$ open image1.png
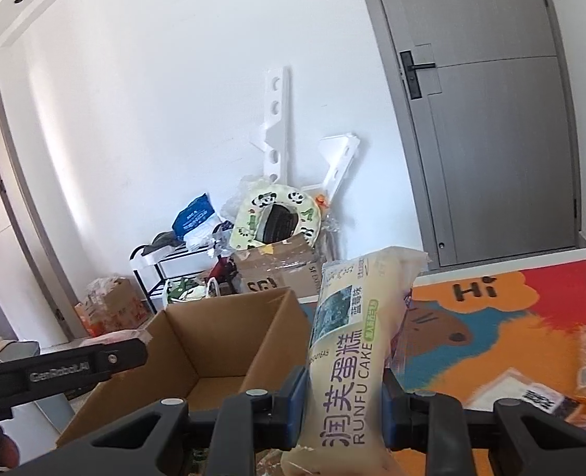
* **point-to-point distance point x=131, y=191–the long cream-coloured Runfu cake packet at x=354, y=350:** 232 cm
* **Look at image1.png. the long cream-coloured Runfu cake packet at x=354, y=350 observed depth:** 12 cm
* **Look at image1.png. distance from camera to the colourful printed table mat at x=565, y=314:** 32 cm
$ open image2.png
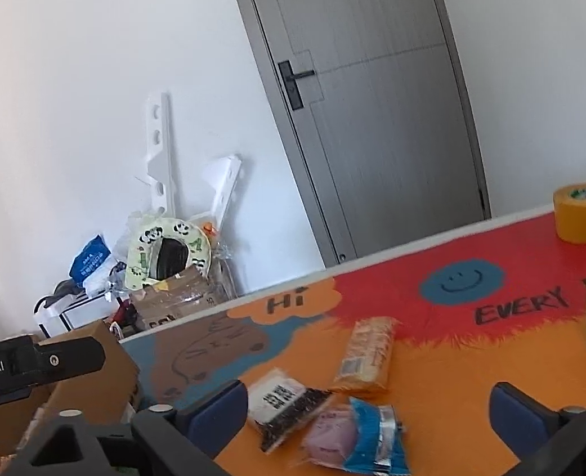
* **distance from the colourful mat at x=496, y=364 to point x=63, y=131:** 216 cm
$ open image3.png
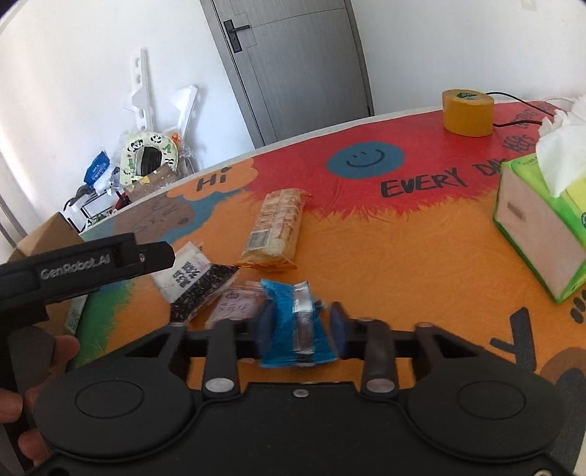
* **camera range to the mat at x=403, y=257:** 19 cm
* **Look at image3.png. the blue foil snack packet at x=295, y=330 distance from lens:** 12 cm
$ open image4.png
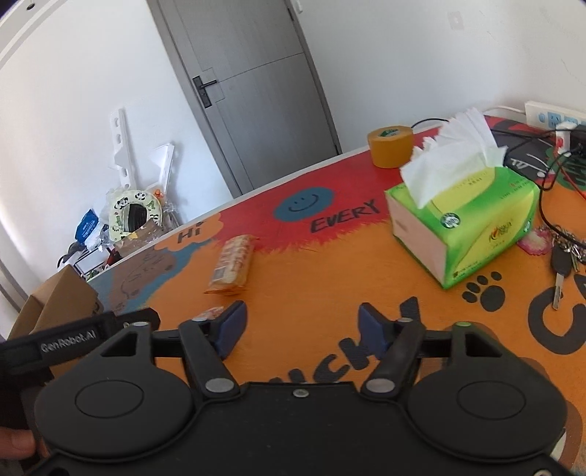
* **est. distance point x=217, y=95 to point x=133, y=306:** 159 cm
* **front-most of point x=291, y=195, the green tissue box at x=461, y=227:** the green tissue box at x=461, y=227
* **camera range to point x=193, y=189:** 179 cm
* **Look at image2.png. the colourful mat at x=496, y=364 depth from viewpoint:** 29 cm
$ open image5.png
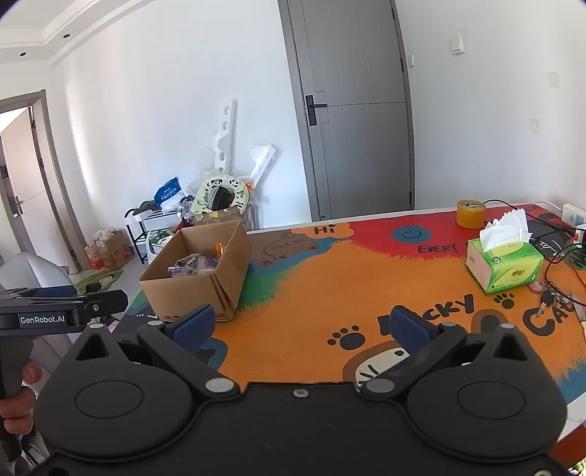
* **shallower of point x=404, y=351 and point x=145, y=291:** point x=404, y=351
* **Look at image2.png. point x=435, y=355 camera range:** 33 cm
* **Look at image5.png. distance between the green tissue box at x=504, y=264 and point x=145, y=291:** 59 cm
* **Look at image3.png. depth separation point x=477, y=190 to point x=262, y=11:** 95 cm
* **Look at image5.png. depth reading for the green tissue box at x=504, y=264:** 35 cm
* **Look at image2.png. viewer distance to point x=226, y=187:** 181 cm
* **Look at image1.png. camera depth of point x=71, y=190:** 232 cm
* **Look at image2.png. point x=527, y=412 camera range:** 9 cm
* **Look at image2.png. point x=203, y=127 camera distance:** 184 cm
